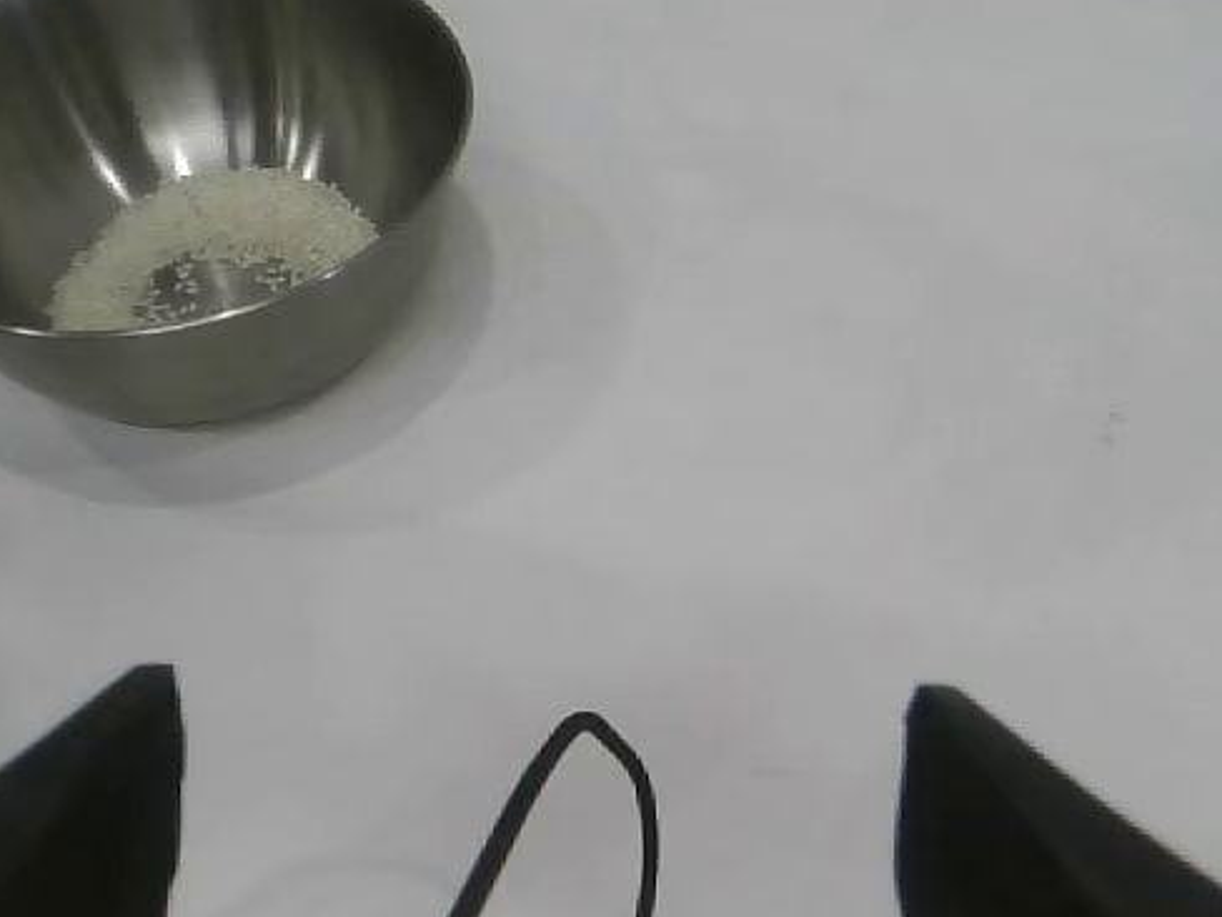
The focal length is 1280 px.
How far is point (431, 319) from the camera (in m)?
0.502
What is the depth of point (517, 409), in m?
0.471
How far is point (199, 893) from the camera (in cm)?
35.4
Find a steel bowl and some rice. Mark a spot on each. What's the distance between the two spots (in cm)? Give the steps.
Steel bowl: pixel (116, 76), depth ≈ 51.6 cm
Rice: pixel (261, 226), depth ≈ 52.4 cm
Difference in the image plane ≈ 8.0 cm
Depth difference = 52.4 - 51.6 = 0.8 cm
Straight-line distance = √(difference in the image plane² + depth difference²) = √(8.0² + 0.8²) = 8.0 cm
